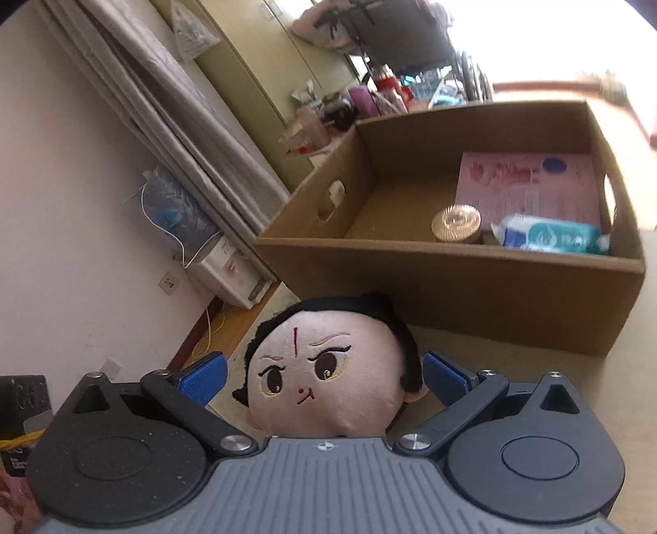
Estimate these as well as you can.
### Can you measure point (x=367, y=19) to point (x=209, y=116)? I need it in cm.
72.8 cm

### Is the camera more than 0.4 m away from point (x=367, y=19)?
Yep

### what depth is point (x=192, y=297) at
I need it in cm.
134.4 cm

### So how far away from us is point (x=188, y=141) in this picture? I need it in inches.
36.2 in

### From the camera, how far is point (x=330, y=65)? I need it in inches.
48.0 in

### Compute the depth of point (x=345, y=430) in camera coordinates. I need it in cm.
17.8 cm

